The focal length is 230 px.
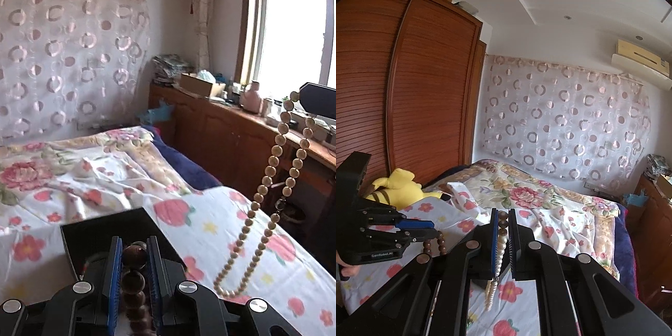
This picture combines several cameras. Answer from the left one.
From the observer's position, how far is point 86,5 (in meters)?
1.51

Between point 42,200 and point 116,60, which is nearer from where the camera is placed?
point 42,200

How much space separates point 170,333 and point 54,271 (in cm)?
27.5

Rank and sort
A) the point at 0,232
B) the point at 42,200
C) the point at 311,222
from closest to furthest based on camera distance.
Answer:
the point at 0,232 → the point at 42,200 → the point at 311,222

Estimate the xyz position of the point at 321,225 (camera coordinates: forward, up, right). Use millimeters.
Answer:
(730, -207, 616)

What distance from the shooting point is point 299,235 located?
54.23 inches

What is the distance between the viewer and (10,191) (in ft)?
2.55

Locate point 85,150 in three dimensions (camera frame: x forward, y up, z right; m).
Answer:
(1.190, 0.097, -0.443)

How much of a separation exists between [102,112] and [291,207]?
183.1cm

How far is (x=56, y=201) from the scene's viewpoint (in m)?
0.79

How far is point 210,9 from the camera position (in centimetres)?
181.4

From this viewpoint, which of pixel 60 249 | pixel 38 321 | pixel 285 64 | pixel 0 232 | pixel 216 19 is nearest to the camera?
pixel 38 321

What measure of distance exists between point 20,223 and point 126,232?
56.2 cm

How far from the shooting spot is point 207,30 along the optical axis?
6.257 ft

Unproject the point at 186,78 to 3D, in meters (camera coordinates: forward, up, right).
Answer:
(1.880, 0.781, 0.173)

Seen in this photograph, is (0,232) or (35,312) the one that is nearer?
(35,312)

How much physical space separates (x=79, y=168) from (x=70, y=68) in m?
1.22

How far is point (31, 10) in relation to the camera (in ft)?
4.16

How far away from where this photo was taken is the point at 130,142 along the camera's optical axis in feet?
4.36

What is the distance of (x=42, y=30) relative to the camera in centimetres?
140.9

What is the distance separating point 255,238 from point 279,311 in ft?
0.52

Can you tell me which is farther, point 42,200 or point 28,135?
point 28,135

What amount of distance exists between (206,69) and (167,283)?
2.26m
